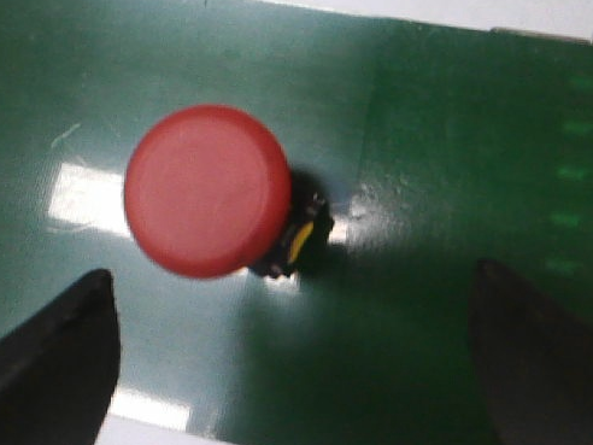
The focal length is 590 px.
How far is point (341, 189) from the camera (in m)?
0.20
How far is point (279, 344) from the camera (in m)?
0.19
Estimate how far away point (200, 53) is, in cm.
21.6
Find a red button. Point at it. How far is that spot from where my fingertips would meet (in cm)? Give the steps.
Where the fingertips would meet: at (305, 311), depth ≈ 11.7 cm
Red button: at (206, 175), depth ≈ 13.2 cm
Forward = object depth - fingertip depth = 13.2 - 11.7 = 1.5 cm
Right of the fingertips ≈ -2.2 cm
Down from the fingertips ≈ -2.6 cm
Distance = √(forward² + right² + down²) = √(1.5² + (-2.2)² + (-2.6)²) = 3.7 cm
